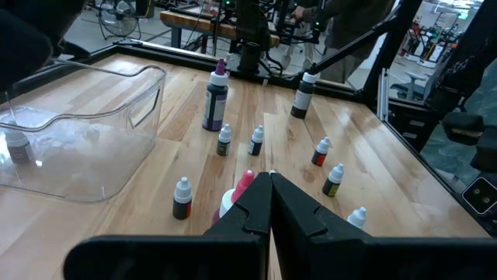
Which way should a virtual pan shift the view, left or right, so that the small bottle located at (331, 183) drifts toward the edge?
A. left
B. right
A
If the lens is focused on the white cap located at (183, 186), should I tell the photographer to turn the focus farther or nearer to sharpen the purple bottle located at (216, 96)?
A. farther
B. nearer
A
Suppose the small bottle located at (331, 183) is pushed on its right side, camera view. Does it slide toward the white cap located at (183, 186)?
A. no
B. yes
B
